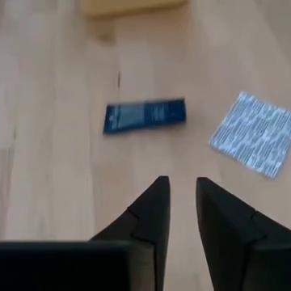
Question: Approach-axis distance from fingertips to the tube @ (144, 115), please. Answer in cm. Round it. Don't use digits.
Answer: Twenty-one centimetres

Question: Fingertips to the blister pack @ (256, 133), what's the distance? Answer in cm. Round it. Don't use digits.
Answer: Twenty-three centimetres

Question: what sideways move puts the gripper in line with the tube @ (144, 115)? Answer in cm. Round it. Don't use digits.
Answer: Left three centimetres

